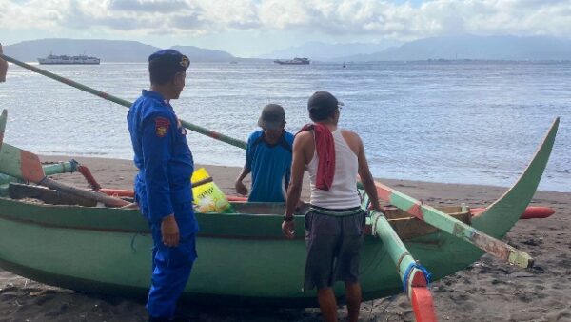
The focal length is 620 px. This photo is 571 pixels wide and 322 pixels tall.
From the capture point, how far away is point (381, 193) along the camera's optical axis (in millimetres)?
5203

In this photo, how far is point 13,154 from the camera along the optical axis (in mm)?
5457

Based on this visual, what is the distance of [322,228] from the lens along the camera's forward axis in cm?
379

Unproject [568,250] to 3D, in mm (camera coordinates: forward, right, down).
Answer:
(7027, 3225, 1014)

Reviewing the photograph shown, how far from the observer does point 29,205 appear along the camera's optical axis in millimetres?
4754

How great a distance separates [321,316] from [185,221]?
5.91 ft

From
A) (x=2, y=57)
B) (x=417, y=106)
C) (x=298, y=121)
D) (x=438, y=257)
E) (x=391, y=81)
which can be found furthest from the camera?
(x=391, y=81)

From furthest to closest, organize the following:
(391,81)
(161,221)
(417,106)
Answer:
(391,81) > (417,106) > (161,221)

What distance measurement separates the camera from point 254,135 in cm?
503

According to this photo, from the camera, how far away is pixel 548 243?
7.31m

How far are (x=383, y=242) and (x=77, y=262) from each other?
7.85ft

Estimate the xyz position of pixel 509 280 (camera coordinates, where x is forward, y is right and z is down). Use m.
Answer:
(5.86, 2.13, 1.13)

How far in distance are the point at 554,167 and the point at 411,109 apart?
48.9 feet

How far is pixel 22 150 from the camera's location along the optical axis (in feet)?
17.9

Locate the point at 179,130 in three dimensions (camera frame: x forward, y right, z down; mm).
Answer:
(3576, -615, -174)

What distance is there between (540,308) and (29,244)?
419cm

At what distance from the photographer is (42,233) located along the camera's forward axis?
15.8 feet

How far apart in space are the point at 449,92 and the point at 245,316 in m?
37.2

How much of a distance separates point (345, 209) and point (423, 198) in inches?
264

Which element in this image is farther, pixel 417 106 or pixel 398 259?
pixel 417 106

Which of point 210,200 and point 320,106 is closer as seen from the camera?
point 320,106

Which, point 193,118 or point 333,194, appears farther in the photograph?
point 193,118

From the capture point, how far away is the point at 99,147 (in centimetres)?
1720
